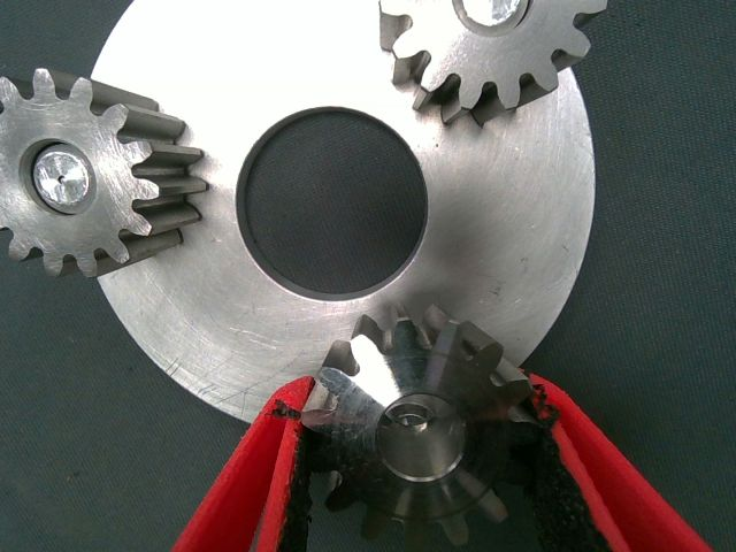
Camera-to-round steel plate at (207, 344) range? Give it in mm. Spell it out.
one hundred twenty-six millimetres

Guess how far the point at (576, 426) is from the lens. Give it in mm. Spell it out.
seventy-seven millimetres

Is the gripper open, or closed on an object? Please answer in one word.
Closed

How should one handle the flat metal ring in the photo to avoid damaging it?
Grip its edges and avoid scratching it

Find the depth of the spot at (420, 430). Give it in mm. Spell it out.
seventy-eight millimetres

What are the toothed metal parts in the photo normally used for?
Transmitting rotation between machine parts

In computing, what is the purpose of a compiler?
Translating source code into another form, often machine code

